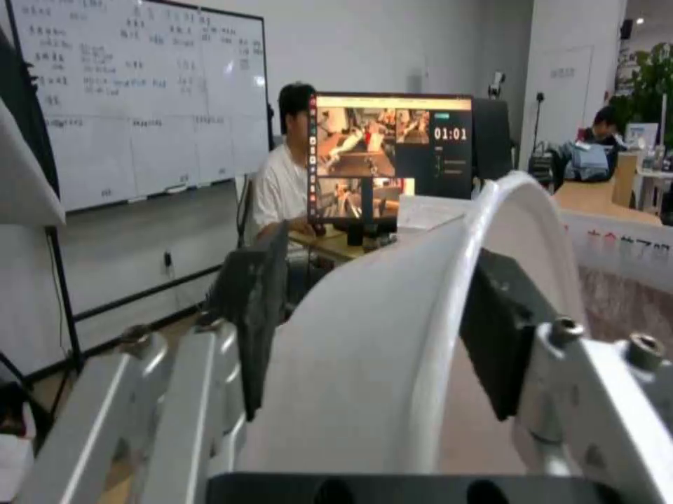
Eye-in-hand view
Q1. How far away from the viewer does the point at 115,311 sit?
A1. ~2521 millimeters.

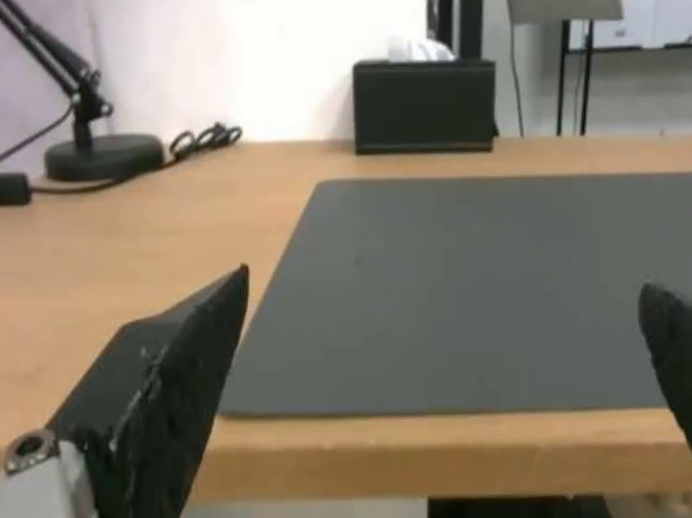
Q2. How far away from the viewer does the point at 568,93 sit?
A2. ~2903 millimeters.

